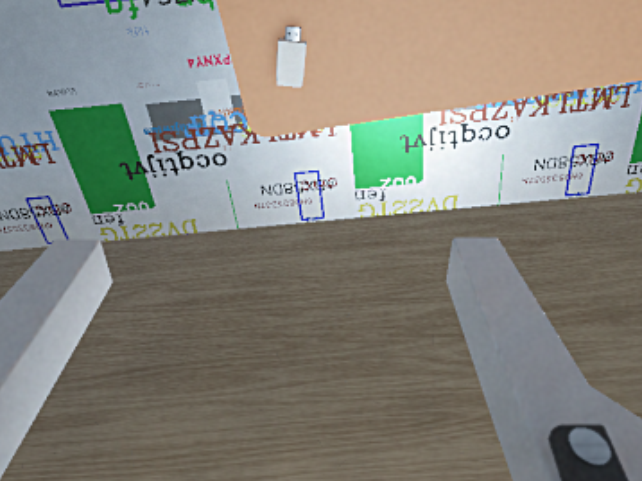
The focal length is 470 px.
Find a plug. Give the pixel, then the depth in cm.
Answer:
[291, 58], 23.0 cm

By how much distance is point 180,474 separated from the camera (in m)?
0.393

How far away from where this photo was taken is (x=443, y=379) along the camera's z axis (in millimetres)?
432

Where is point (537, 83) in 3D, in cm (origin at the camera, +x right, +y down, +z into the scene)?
(11.8, -8.7, 24.5)

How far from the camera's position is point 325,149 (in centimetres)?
26.9

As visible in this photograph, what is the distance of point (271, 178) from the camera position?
0.281 m

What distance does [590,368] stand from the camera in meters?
0.423

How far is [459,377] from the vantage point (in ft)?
1.415

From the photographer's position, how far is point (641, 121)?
10.18 inches

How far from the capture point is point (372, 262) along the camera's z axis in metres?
0.568
